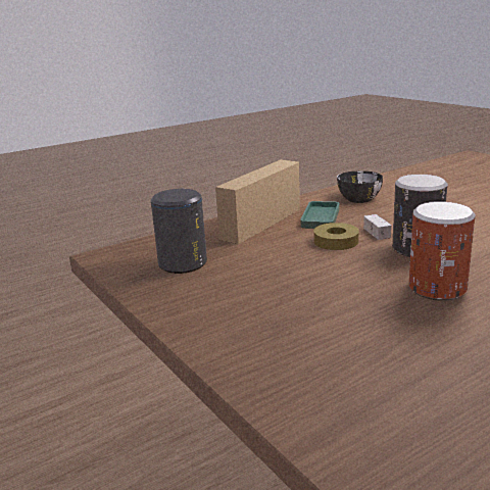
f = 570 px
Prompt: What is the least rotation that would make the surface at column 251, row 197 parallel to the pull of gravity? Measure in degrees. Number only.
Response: 0

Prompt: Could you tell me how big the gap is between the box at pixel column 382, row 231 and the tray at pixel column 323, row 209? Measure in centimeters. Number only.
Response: 5.1

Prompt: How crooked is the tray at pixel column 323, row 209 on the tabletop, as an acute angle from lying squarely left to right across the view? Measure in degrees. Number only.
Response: 75

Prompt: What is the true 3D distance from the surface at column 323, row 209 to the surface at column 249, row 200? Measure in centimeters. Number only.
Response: 18.7

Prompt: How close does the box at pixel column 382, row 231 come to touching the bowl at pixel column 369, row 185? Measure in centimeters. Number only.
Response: 11.1

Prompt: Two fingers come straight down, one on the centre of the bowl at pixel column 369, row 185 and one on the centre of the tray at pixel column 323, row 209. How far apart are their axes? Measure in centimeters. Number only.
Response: 12.9

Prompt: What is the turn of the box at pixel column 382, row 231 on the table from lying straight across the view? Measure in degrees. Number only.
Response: 76

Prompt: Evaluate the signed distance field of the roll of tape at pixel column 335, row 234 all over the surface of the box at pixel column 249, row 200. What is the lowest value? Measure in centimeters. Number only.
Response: 9.6

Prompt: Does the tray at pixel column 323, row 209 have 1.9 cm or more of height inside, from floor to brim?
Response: no

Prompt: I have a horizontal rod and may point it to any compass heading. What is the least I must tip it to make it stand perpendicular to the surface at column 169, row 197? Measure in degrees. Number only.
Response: 89

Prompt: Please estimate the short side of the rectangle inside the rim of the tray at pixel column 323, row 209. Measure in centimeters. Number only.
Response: 5.1

